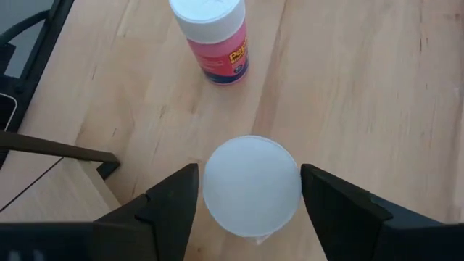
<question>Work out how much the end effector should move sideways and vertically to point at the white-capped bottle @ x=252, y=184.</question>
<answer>1 millimeter to the left, 2 millimeters down</answer>
